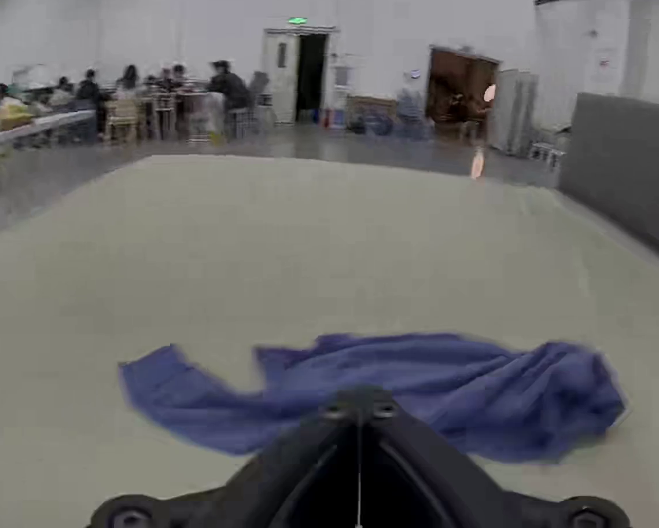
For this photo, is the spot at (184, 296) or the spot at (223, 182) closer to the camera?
spot at (184, 296)
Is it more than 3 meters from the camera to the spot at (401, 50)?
yes
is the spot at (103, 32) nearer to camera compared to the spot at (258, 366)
no
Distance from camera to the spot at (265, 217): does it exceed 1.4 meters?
no
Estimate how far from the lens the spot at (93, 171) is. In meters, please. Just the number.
3.222
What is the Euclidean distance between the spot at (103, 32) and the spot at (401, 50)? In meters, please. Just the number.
5.769
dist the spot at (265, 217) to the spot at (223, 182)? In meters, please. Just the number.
0.352
